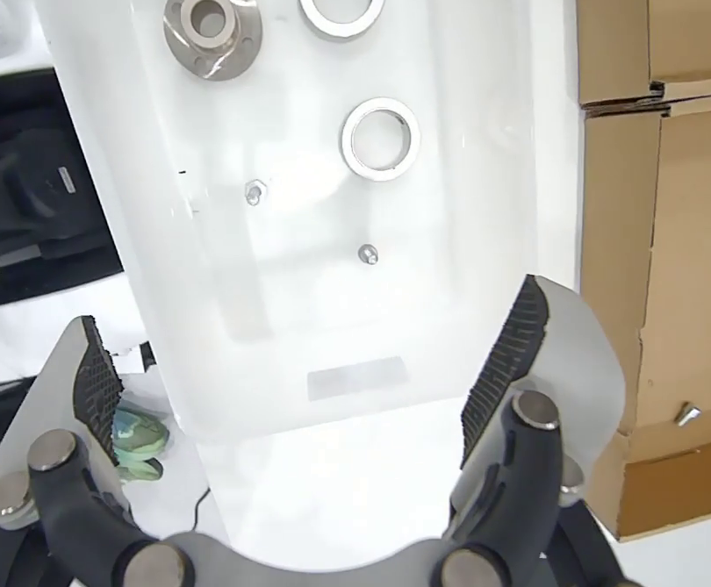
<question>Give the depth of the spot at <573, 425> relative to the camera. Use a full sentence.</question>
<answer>From the viewpoint of this photo, the spot at <573, 425> is 0.088m away.</answer>
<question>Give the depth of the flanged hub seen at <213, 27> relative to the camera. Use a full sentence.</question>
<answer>From the viewpoint of this photo, the flanged hub seen at <213, 27> is 0.226m away.</answer>
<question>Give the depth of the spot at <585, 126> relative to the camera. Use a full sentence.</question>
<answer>From the viewpoint of this photo, the spot at <585, 126> is 0.289m away.</answer>
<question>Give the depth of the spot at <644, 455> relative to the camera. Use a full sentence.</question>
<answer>From the viewpoint of this photo, the spot at <644, 455> is 0.394m away.</answer>
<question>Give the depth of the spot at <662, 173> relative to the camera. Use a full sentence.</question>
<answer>From the viewpoint of this photo, the spot at <662, 173> is 0.307m away.</answer>
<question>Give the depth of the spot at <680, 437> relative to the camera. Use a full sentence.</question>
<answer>From the viewpoint of this photo, the spot at <680, 437> is 0.393m away.</answer>
